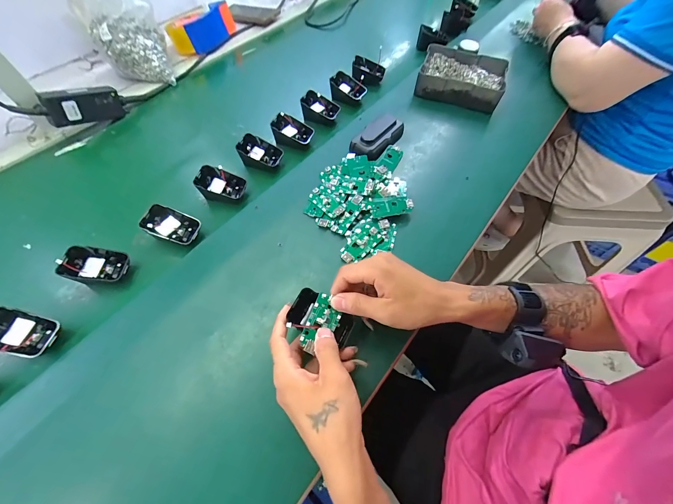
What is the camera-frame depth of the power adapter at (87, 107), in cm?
52.8
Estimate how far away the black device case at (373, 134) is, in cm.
50.1
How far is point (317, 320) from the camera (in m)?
0.302
